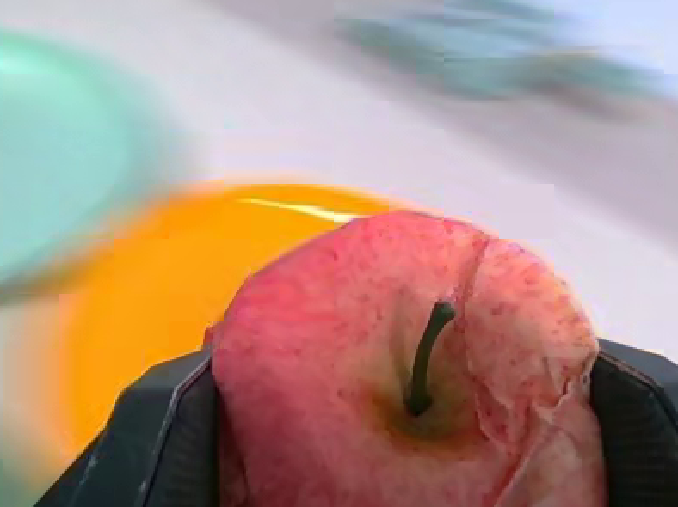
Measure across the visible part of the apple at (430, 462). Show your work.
Actual size ≈ 4.6 cm
Endpoints: (221, 464), (603, 461)
Apparent size = √((603 − 221)² + (464 − 461)²) = 382 px
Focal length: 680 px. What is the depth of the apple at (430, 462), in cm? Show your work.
Depth = focal length × actual size ÷ apparent size = 680 × 4.6 ÷ 382 = 8.2 cm
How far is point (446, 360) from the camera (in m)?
0.087
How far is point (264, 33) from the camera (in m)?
0.471
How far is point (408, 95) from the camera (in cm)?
44.2
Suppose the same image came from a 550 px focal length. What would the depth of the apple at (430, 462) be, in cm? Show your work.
Depth = focal length × actual size ÷ apparent size = 550 × 4.6 ÷ 382 = 6.6 cm
